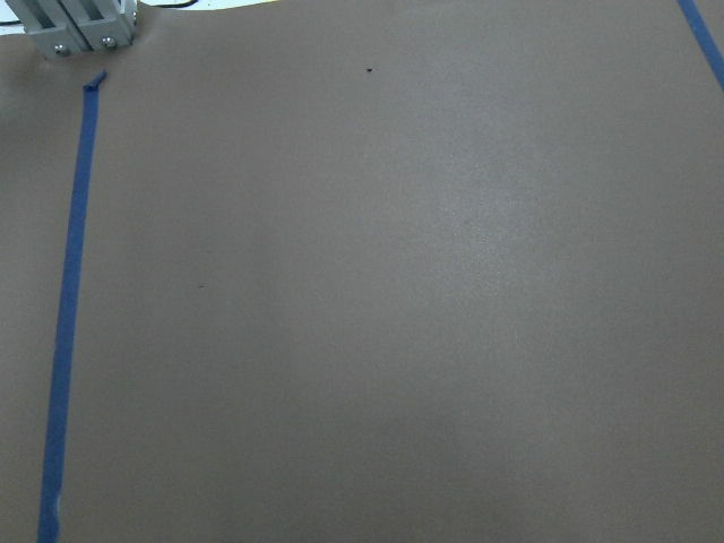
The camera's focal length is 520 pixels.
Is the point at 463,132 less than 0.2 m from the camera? No.
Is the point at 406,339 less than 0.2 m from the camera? No.
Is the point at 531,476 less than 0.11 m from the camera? No.
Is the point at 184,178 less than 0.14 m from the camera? No.
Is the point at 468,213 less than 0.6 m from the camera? Yes.
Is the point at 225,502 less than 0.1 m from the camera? No.
